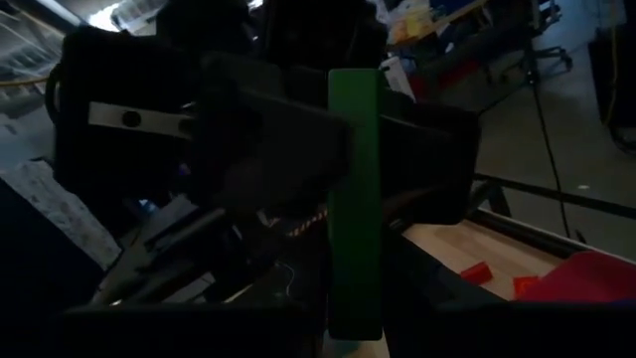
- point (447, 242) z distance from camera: 60.7 cm
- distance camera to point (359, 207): 8.8 cm
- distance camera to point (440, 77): 307.4 cm
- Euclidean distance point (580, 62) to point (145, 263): 399.9 cm
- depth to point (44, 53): 347.6 cm
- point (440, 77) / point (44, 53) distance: 417.9 cm
